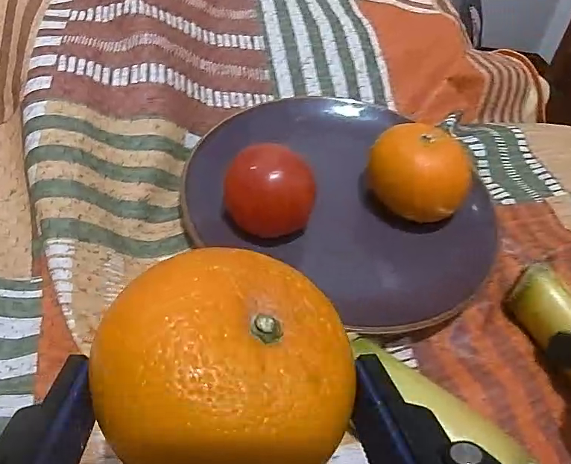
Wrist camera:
sensor-to-point at 467,392 distance: 8.2 inches.
camera-to-point at 102,140 distance: 10.2 inches.
the point at 467,392–the point at 80,286 distance: 7.7 inches.
range to the point at 80,286: 7.8 inches.
estimated 3D distance, the point at 372,309 to the point at 305,8: 12.4 inches.
farther target (the point at 305,8, the point at 372,309): The point at 305,8.
depth reading for the point at 66,274: 7.7 inches.
